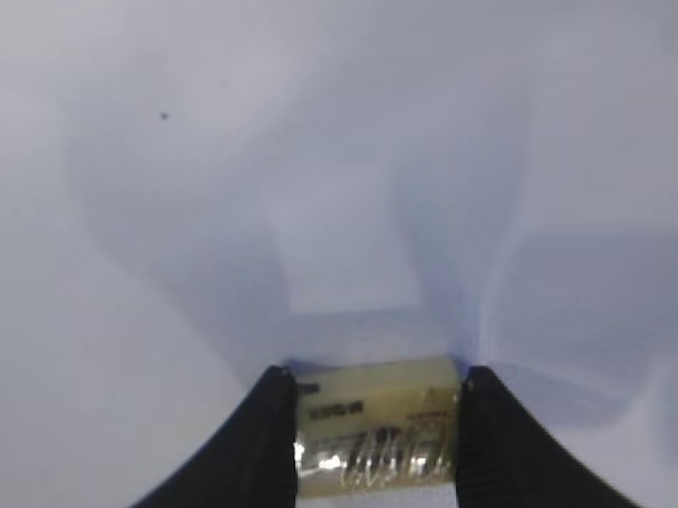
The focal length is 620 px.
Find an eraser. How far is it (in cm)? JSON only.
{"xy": [375, 442], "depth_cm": 11.4}
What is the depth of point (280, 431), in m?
0.098
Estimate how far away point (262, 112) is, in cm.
10.7
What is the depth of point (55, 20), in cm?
10.0
